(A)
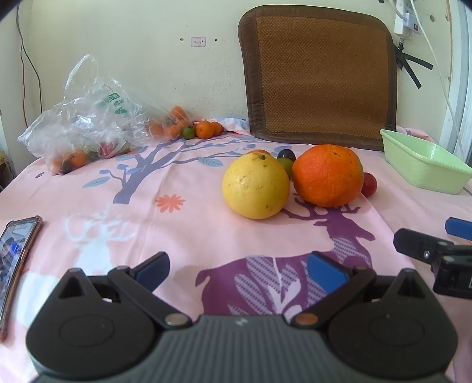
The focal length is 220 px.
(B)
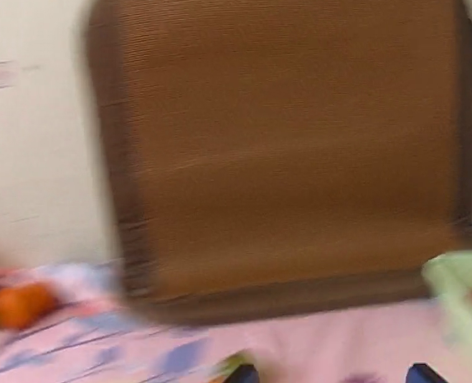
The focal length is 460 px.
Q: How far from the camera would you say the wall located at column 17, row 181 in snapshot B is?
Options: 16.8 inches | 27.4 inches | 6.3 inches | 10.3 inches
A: 16.8 inches
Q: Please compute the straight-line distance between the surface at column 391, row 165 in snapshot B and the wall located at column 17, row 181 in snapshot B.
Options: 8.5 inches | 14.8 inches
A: 14.8 inches
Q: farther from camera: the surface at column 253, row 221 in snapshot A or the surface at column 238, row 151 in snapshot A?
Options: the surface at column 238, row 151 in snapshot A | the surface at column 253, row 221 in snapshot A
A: the surface at column 238, row 151 in snapshot A
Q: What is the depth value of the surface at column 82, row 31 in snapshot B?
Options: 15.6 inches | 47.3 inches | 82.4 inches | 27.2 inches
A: 15.6 inches
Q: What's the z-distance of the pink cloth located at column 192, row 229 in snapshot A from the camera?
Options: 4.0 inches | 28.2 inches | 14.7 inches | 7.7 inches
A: 7.7 inches
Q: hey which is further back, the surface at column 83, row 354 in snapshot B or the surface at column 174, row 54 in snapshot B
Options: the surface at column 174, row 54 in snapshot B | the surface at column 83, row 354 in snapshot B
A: the surface at column 174, row 54 in snapshot B
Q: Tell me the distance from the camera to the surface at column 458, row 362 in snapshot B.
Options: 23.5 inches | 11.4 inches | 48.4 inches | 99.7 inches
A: 11.4 inches
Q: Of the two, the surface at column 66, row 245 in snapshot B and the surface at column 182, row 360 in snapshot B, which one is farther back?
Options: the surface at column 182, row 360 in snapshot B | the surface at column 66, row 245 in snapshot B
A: the surface at column 66, row 245 in snapshot B
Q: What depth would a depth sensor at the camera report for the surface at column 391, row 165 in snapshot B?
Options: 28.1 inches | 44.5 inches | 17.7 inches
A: 17.7 inches
